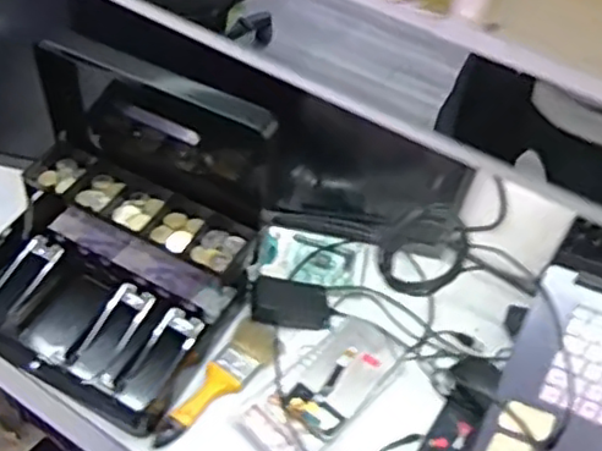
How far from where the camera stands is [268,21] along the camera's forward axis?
2.359 metres

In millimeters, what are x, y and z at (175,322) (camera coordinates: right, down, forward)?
(-151, 116, 888)

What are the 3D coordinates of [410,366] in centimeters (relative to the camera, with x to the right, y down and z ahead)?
(12.9, 16.8, 91.2)

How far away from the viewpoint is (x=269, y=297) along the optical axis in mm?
934

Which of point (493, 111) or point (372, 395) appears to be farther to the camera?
point (493, 111)

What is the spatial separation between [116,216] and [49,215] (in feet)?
0.507

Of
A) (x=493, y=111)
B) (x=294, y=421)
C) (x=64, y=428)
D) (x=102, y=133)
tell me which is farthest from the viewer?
(x=493, y=111)

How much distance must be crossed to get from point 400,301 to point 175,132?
35.8 cm

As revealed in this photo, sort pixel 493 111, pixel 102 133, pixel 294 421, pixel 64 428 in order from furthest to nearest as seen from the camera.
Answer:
pixel 493 111 → pixel 102 133 → pixel 64 428 → pixel 294 421

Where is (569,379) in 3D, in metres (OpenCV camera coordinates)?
(0.279, 0.162, 0.816)

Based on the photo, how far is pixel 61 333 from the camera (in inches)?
34.27

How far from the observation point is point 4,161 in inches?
40.46

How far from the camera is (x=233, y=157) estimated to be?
0.922 metres

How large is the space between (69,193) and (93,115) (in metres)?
0.156

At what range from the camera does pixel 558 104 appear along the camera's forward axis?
1052mm

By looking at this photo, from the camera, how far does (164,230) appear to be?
881 millimetres

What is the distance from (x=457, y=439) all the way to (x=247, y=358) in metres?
0.252

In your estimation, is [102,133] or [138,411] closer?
[138,411]

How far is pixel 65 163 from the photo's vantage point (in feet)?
3.058

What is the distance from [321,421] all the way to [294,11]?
1784 mm

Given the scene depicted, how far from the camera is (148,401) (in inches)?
33.05

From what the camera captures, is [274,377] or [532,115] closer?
[274,377]

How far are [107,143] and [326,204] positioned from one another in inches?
12.55
